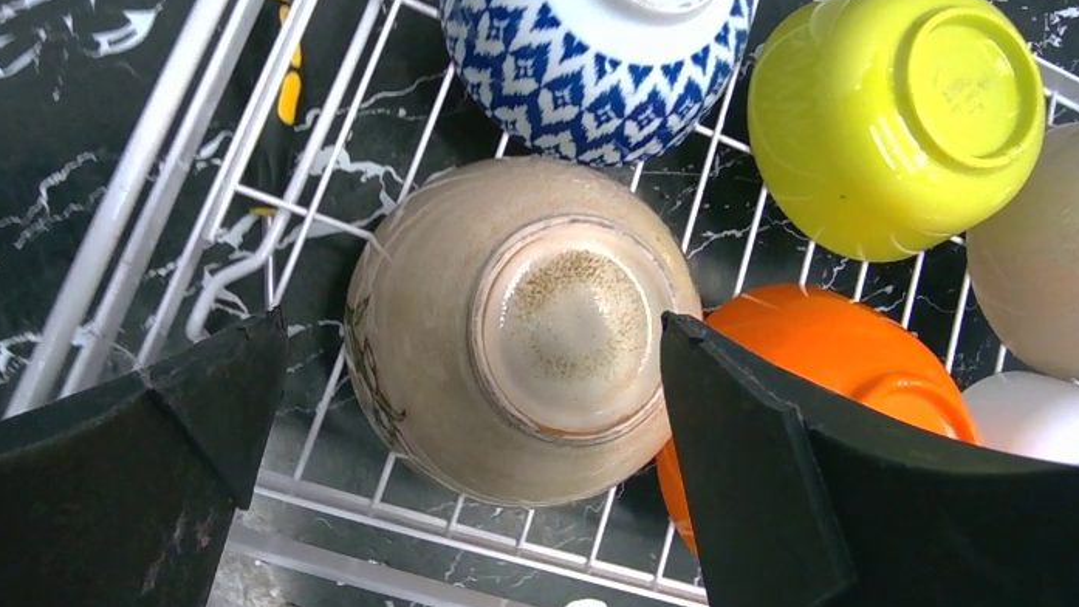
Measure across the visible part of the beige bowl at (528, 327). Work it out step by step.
True size ≈ 9.8 cm
Edge pixels: (475, 498), (558, 162)
Size in pixels = √((558 − 475)² + (498 − 162)²) = 346 px
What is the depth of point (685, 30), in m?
0.208
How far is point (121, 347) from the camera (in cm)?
24.6
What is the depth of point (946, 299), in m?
0.336
